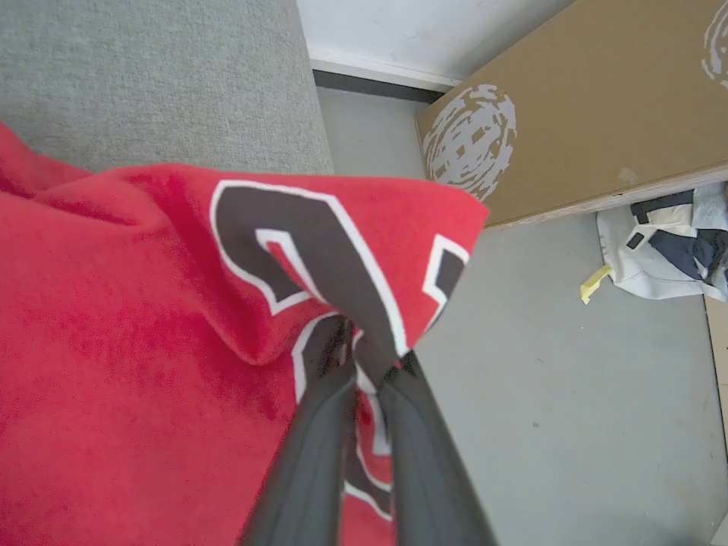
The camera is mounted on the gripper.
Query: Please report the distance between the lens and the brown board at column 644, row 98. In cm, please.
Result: 38.5
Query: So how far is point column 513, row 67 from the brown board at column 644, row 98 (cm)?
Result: 17.9
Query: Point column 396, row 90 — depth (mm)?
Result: 631
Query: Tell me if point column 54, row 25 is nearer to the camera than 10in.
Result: Yep.
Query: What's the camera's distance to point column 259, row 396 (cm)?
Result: 13.9
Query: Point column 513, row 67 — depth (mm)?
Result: 503
